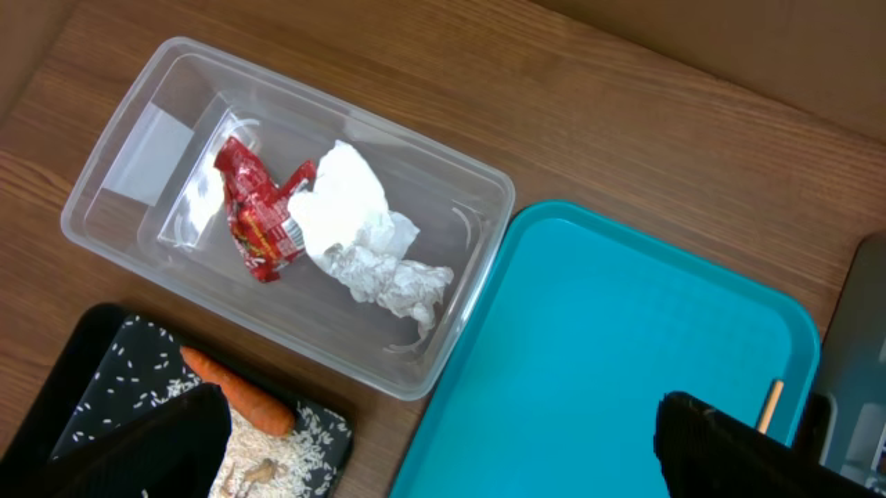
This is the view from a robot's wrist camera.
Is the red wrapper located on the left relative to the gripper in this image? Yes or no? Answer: yes
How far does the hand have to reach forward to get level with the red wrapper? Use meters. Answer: 0.303 m
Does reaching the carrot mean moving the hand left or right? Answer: left
